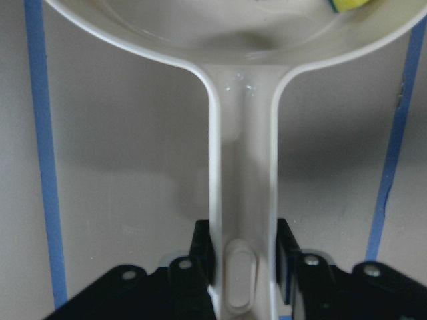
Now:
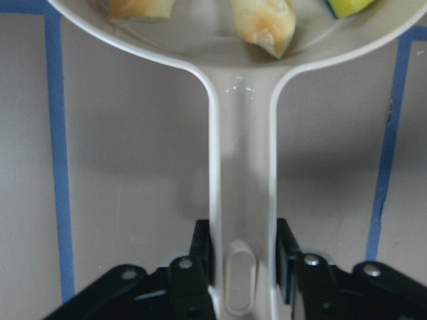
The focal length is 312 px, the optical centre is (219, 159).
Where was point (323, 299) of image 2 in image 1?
on the gripper
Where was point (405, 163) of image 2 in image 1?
[413, 150]
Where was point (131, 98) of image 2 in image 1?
[122, 79]
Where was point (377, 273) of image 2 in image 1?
on the gripper
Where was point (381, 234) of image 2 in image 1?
[384, 223]
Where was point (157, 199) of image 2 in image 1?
[152, 187]
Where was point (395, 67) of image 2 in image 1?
[409, 46]
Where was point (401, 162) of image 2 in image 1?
[409, 149]
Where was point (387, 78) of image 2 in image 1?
[400, 59]
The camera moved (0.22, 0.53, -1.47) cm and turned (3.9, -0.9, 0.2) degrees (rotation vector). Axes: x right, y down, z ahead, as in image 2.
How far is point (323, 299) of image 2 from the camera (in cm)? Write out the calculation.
Same point in image 1: it moves with the camera, so can't triangulate
Depth ~ 8.2 cm
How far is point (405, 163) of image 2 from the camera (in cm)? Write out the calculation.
Same point in image 1: (413, 150)
Lens distortion: small
Without the rotation = (413, 150) rotated by (-3.9, 0.9, -0.2) degrees = (420, 171)
Shift in x = 420 - 405 = 15 px
Pixels from centre = 420 - 219 = 201 px
Depth = (focal length * move right - pixels from centre * move ahead) / shift = (312 * 0.22 - 201 * (-1.47)) / 15 = (68.64 - (-295.47)) / 15 = 364.11 / 15 = 24.3 cm
